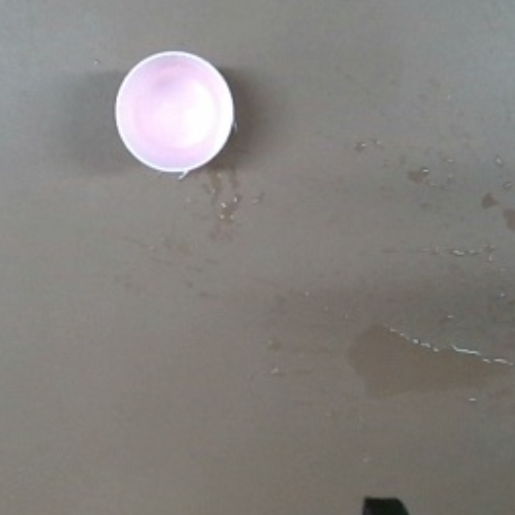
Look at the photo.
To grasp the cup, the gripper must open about 7.8 centimetres.
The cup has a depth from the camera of 53.1 centimetres.
